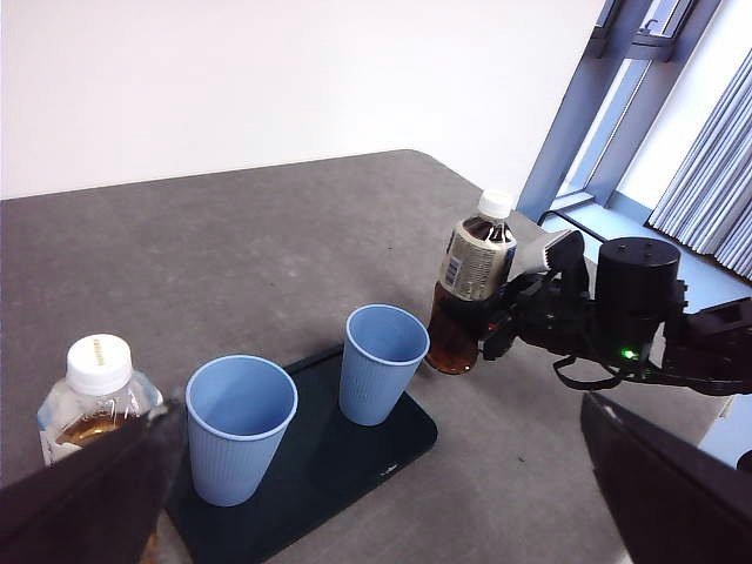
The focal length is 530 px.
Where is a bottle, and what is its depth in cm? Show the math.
Pixel: (476, 264)
Edge pixels: (439, 271), (500, 291)
Apparent size = √((500 - 439)² + (291 - 271)²) = 64 px
Physical size ≈ 6.6 cm
Distance = focal length · physical size / apparent size = 530 · 6.6 / 64 = 54.7 cm
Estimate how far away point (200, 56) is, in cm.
77.5
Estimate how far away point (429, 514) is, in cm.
50.6
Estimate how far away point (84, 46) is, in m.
0.661
